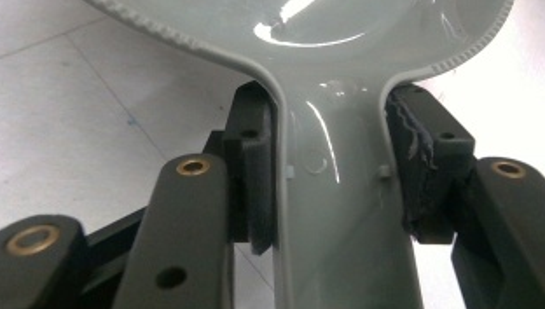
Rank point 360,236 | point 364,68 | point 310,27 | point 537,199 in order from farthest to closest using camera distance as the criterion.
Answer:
point 310,27, point 364,68, point 360,236, point 537,199

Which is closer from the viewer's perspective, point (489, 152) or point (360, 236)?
point (360, 236)

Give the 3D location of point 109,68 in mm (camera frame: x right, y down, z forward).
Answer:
(-61, -32, 147)

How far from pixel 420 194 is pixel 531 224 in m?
0.024

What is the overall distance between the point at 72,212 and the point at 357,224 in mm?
91

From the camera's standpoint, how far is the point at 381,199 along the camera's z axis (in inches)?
3.48

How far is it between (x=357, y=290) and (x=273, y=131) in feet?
0.134

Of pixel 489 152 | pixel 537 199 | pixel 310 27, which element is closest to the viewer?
pixel 537 199

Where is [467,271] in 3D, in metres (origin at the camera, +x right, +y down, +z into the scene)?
(0.040, 0.024, 0.076)

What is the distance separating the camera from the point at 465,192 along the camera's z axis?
7.7cm

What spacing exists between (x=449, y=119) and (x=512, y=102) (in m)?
0.164

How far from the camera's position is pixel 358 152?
94 mm

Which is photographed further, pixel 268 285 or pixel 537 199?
pixel 268 285

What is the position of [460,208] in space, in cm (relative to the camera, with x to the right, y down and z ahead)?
(4.0, 1.2, 7.8)

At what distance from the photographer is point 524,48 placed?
0.235 m

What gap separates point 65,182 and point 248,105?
7.3 cm

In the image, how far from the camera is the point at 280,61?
0.116m

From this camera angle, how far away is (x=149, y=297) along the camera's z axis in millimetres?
52

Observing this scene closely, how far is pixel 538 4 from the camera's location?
26.1 centimetres

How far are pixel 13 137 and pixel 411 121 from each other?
0.401 feet

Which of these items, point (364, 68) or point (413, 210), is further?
point (364, 68)

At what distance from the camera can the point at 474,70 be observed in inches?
8.27

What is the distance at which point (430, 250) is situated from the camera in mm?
160
